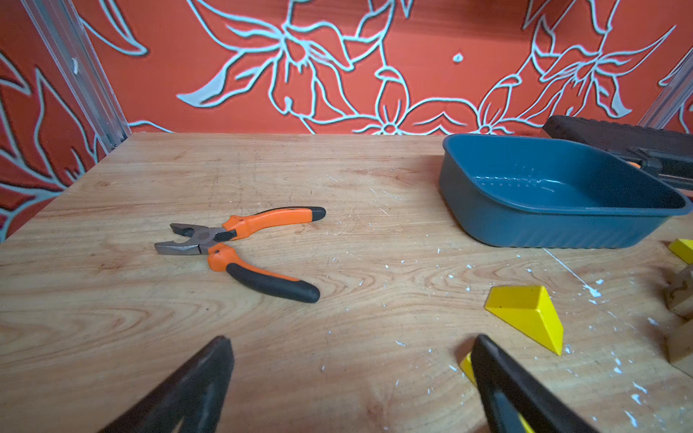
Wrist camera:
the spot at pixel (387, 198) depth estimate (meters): 0.330
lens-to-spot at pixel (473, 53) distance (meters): 0.464
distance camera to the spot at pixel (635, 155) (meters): 0.360
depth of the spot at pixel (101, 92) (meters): 0.382
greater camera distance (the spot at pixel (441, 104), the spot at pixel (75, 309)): spot at pixel (441, 104)
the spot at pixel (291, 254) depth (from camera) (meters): 0.245
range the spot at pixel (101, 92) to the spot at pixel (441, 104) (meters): 0.599
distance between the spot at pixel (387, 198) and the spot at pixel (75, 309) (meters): 0.312
